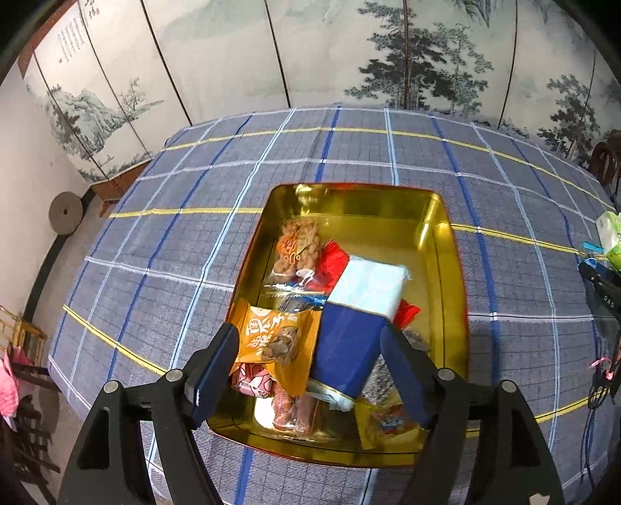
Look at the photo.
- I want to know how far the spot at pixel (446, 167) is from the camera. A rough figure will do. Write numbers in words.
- three hundred one millimetres
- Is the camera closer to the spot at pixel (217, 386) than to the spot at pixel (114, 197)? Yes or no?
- yes
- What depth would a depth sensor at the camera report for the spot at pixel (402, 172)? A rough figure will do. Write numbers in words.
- three hundred three millimetres
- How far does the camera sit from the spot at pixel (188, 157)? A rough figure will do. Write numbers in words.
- four hundred twenty-three millimetres
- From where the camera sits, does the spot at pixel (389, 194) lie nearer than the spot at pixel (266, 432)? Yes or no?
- no
